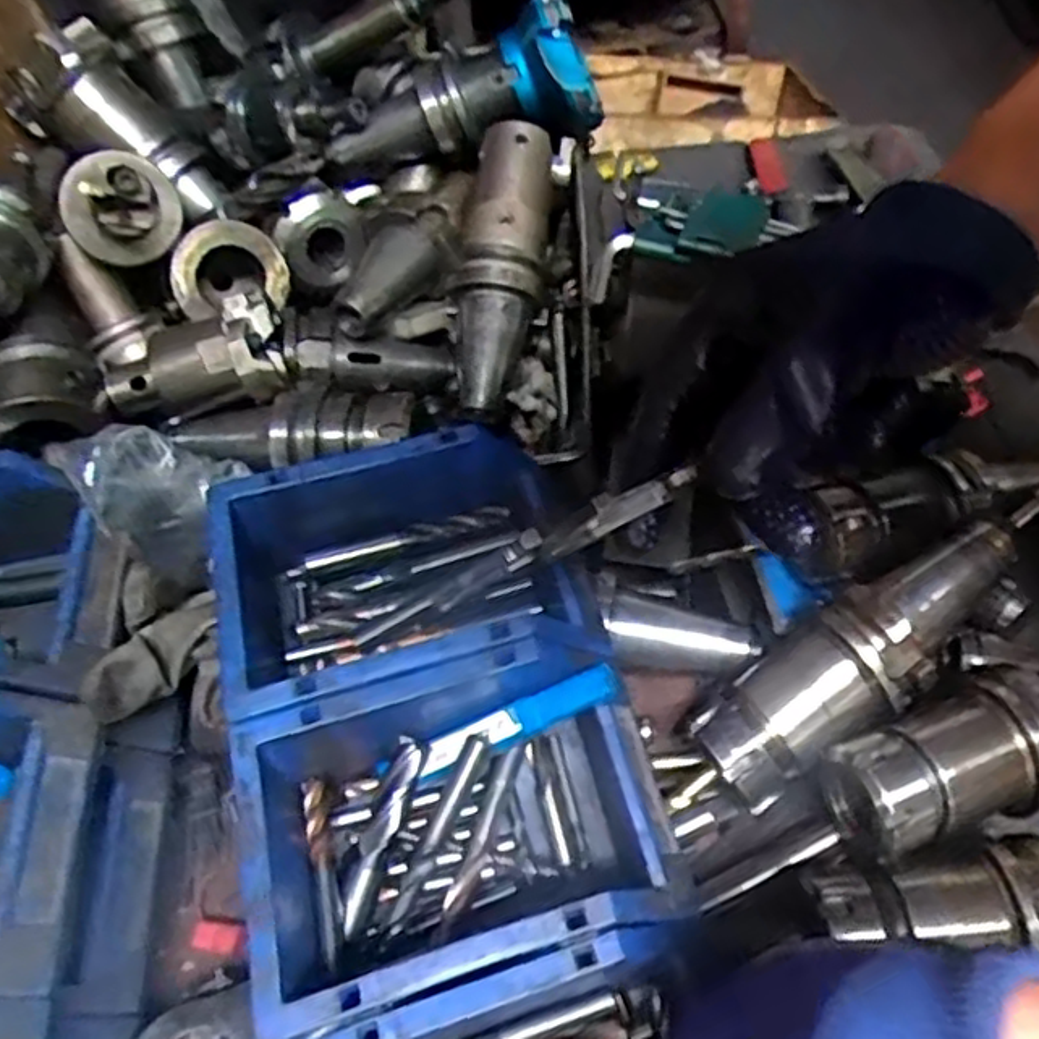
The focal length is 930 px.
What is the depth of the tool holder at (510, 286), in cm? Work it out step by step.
Endpoints: (521, 120), (484, 416)
Real size ≈ 17.1 cm
Apparent size = √((521 - 484)² + (416 - 120)²) = 298 px
Distance = focal length · real size / apparent size = 930 · 17.1 / 298 = 53.4 cm
